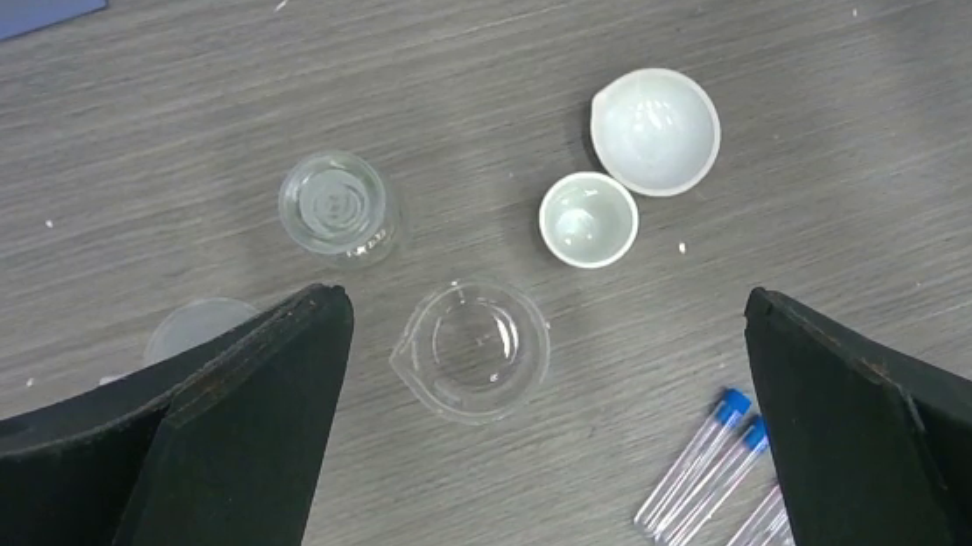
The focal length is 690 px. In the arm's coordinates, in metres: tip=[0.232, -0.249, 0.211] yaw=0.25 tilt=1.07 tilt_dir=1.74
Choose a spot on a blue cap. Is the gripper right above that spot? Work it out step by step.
Blue cap: pixel (732, 408)
Going straight down, the gripper lands at: (495, 330)
Gap right in the picture ≈ 0.117 m
Gap up in the picture ≈ -0.039 m
Picture right, in the arm's axes = (cos(yaw), sin(yaw)) = (cos(0.25), sin(0.25)) = (0.969, 0.247)
Picture up, in the arm's axes = (-sin(yaw), cos(yaw)) = (-0.247, 0.969)
Move = gap right * picture right + gap up * picture up = 0.117 * (0.969, 0.247) + (-0.039) * (-0.247, 0.969) = (0.123, -0.009) m
Target = tip + move = (0.232, -0.249) + (0.123, -0.009) = (0.355, -0.258) m
Distance to move = sqrt(0.123^2 + (-0.009)^2) = 0.123 m
Lined up (within 0.02 m)? 0.123 >= 0.02, so no
